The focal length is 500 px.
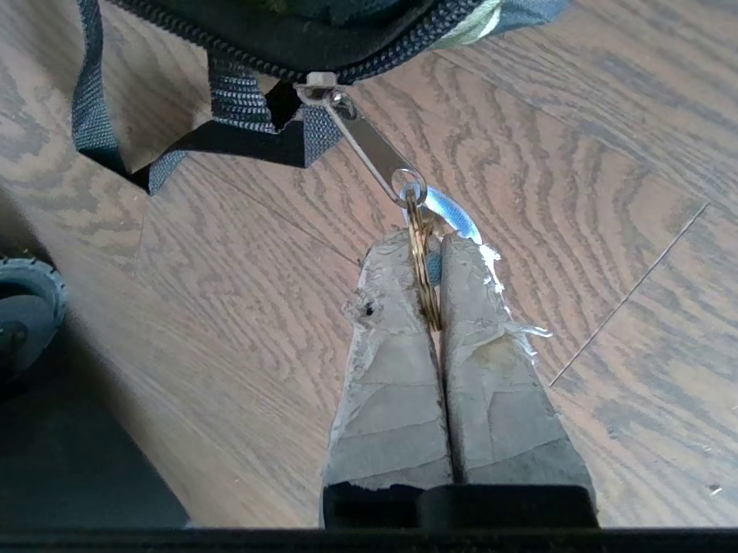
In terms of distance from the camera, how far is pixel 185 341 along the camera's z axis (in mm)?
418

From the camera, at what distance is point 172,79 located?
1.034 ft

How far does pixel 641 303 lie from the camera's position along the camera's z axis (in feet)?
0.809

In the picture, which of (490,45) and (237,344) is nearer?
(490,45)

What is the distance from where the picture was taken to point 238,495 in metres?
0.480

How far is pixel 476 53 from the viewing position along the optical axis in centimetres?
23.5

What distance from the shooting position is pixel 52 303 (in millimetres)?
453

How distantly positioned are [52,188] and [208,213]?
162mm

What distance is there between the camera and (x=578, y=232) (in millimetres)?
247

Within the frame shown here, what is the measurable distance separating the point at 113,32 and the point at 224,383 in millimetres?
268

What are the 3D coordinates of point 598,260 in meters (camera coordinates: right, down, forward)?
(0.117, -0.008, 0.247)

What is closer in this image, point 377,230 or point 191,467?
point 377,230

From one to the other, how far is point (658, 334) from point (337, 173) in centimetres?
19.5

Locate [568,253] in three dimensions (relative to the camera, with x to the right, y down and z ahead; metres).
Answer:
(0.103, -0.012, 0.253)

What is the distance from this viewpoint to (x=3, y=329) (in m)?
0.402

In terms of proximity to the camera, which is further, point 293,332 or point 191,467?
point 191,467

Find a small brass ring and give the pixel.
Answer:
(421,262)

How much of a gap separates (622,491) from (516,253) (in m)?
0.165
